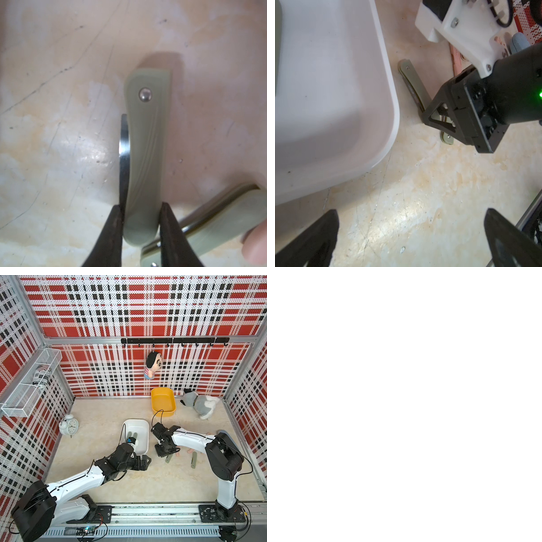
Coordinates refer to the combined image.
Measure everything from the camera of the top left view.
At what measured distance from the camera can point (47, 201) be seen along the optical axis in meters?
0.105

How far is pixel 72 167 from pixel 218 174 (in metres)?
0.091

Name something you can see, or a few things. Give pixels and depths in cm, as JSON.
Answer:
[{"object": "green knife", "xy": [146, 150], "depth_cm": 8.2}]

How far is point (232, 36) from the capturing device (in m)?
0.069

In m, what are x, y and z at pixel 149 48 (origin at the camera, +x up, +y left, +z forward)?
(0.039, -0.008, 0.073)

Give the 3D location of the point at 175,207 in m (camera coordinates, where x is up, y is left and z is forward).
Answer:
(-0.046, -0.029, 0.101)

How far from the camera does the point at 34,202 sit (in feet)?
0.348

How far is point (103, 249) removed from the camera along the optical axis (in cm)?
6.4

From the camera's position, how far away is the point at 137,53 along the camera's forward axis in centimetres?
7.4

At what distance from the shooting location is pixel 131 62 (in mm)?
75

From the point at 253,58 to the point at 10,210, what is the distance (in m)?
0.174

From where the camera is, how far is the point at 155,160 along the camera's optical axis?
83mm

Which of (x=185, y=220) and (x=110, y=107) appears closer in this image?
(x=110, y=107)

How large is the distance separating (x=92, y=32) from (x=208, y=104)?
67mm

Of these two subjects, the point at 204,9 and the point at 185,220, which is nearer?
the point at 204,9

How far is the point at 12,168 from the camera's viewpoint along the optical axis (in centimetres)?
9.8

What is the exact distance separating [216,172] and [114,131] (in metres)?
0.066
